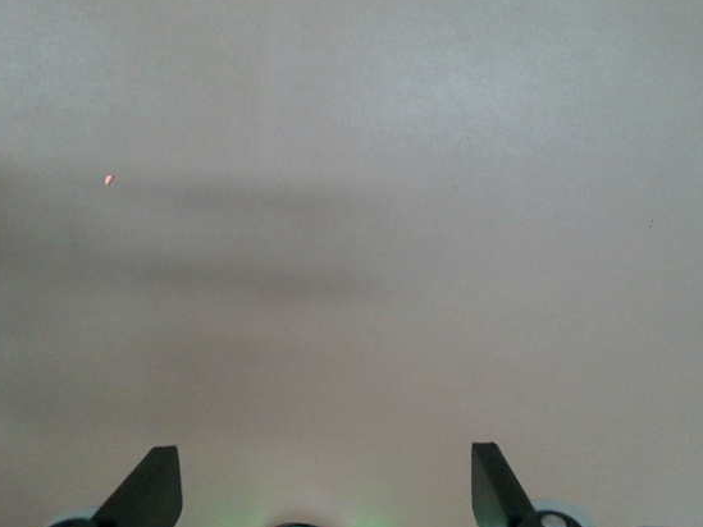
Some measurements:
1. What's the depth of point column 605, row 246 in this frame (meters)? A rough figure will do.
0.60 m
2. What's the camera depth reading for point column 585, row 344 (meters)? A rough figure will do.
0.63 m
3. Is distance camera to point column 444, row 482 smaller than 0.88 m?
Yes
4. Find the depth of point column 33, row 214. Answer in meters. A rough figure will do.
0.63 m
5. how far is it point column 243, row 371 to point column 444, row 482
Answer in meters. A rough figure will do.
0.33 m
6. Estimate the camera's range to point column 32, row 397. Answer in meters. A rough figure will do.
0.70 m
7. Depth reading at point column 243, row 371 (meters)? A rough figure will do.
0.67 m
